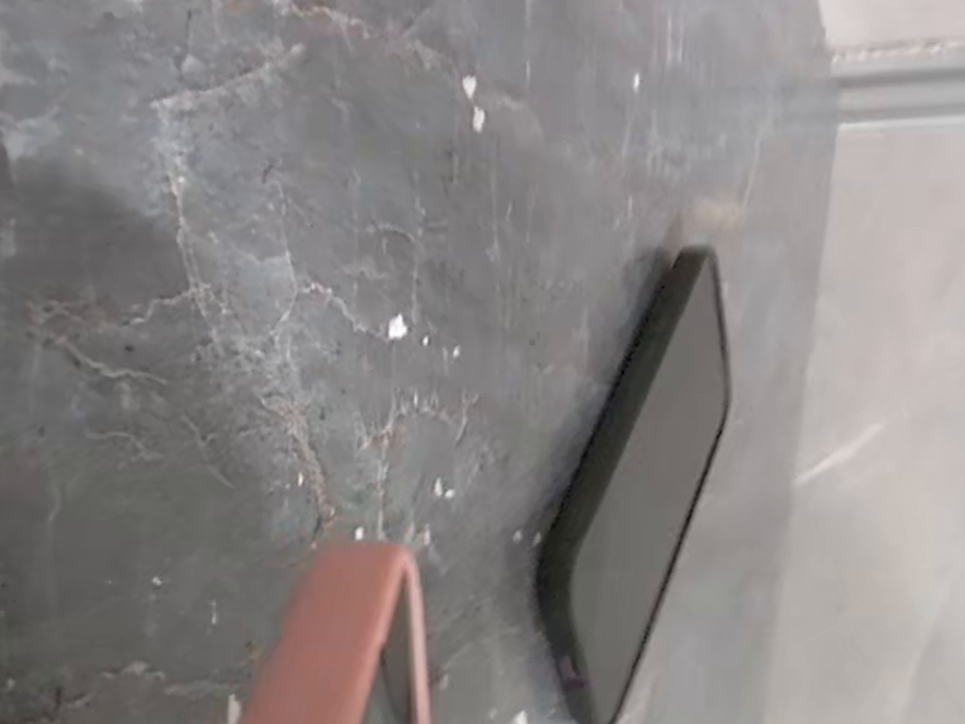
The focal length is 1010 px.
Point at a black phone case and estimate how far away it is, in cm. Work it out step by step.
Pixel: (691, 272)
Edge pixels: (562, 692), (714, 256)
Size in the image = √((714 - 562)² + (692 - 256)²) = 462 px
Physical size ≈ 15.1 cm
Distance = focal length · physical size / size in the image = 1010 · 15.1 / 462 = 33.0 cm
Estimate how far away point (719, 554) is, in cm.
45.6
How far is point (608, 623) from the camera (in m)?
0.304
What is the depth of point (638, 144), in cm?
30.6
